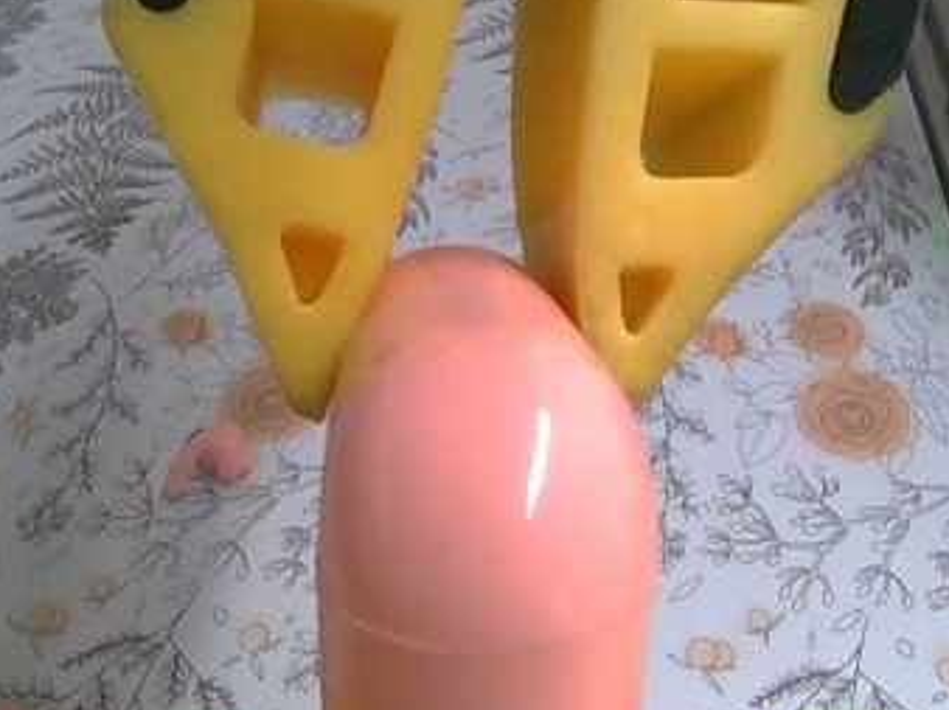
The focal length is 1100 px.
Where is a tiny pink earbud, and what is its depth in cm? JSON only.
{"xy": [209, 458], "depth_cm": 36.8}
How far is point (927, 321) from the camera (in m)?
0.398
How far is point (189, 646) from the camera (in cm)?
32.8
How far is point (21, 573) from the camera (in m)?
0.350
